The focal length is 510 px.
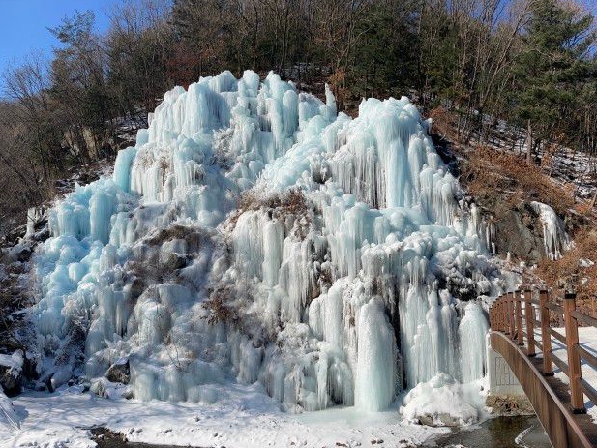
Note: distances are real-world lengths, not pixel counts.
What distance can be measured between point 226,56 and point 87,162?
10366 mm

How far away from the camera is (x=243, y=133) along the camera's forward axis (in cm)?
2184

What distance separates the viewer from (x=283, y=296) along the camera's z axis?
16244mm

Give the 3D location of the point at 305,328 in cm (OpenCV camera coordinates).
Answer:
(21, 321, 1549)

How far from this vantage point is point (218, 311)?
16402 mm

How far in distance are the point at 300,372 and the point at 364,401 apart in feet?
6.42

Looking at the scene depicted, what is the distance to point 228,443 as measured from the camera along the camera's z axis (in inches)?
476

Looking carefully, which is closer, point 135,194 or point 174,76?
point 135,194

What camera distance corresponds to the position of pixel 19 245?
20.0 metres

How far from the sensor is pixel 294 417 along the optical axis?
1345cm

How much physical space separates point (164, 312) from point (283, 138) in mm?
9435

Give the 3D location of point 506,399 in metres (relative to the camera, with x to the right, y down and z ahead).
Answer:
(5.32, 4.49, 13.02)

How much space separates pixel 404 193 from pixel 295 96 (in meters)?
7.47

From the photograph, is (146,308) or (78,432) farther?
(146,308)

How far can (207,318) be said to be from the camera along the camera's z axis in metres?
16.4

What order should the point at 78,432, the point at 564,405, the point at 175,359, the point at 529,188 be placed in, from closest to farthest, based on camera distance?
the point at 564,405
the point at 78,432
the point at 175,359
the point at 529,188

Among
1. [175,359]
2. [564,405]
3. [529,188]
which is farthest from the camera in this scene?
[529,188]

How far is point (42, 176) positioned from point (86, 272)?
13752mm

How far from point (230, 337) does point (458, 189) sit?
9448 millimetres

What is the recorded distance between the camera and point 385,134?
18.6 m

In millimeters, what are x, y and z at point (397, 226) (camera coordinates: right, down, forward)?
(3196, 96, 16455)

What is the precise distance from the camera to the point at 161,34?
34.7 m

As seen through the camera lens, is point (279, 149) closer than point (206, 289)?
No
